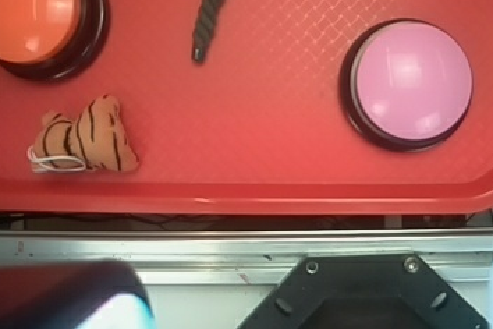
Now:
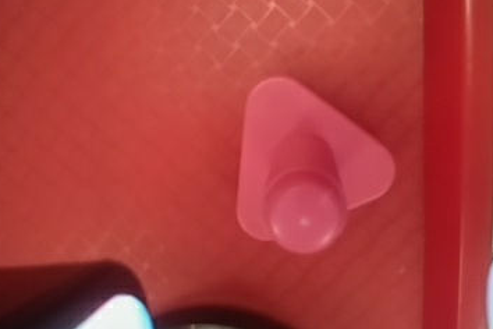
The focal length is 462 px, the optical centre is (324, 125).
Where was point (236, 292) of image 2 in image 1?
[420, 13]
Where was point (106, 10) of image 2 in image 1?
out of view
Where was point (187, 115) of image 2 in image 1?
out of view
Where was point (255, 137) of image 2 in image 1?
out of view
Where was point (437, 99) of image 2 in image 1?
out of view
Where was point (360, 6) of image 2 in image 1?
out of view
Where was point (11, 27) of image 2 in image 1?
out of view
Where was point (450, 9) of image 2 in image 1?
out of view
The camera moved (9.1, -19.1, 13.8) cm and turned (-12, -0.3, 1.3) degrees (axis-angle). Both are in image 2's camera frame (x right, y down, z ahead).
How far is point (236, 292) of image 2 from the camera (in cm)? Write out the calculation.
Same point in image 1: (420, 13)
Lens distortion: small
Without the rotation = (420, 13) rotated by (12, 0.3, -1.3) degrees = (426, -99)
Disparity in y = -99 - 292 = -391 px
Pixels from centre = -99 - 125 = -224 px
Depth = (focal length * move down - pixels from centre * move ahead) / disparity = (462 * (-19.1) - (-224) * 13.8) / (-391) = (-8824.2 - (-3091.2)) / (-391) = -5733 / (-391) = 14.7 cm
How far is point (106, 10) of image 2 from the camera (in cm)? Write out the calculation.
Same point in image 1: out of view, so can't triangulate
Depth ≈ 13.1 cm
